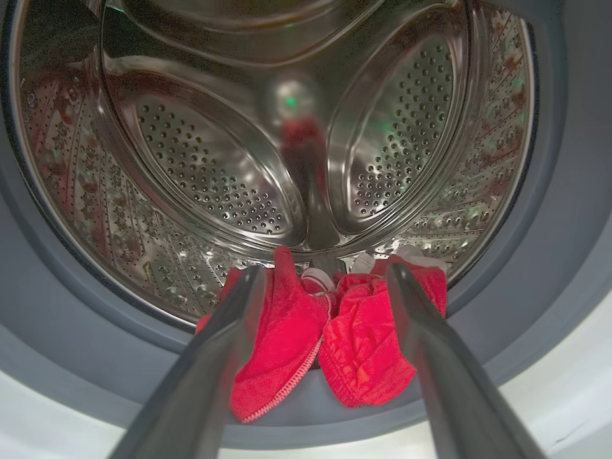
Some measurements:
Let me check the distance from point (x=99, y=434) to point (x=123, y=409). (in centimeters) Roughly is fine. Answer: Roughly 3 cm.
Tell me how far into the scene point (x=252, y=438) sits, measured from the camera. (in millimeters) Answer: Roughly 201 mm.
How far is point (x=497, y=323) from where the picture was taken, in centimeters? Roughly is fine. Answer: Roughly 19 cm.
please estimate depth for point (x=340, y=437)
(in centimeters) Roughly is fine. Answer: Roughly 20 cm.
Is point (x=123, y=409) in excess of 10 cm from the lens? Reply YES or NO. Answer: YES.
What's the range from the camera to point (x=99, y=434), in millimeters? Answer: Roughly 198 mm.
